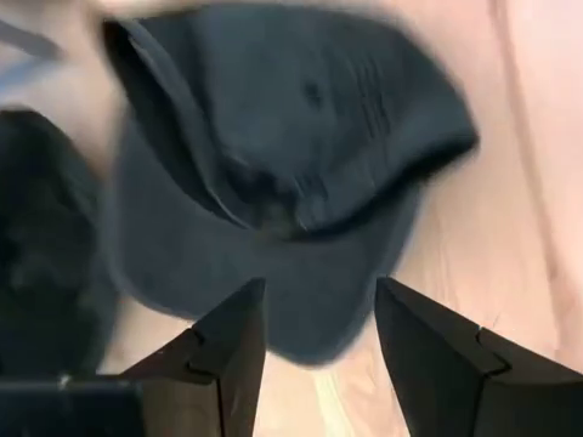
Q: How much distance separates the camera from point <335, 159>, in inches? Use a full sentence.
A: The camera sees point <335, 159> at a depth of 8.0 inches.
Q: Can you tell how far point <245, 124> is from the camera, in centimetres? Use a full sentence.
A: From where the picture was taken, point <245, 124> is about 21.3 centimetres away.
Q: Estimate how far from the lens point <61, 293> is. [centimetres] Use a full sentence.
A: The camera is separated from point <61, 293> by 26.8 centimetres.
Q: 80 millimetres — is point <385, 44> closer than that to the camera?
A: Nope
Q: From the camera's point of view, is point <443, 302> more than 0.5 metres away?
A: Nope
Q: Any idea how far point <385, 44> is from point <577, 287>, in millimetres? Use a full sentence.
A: Point <385, 44> and point <577, 287> sit about 160 millimetres from each other.
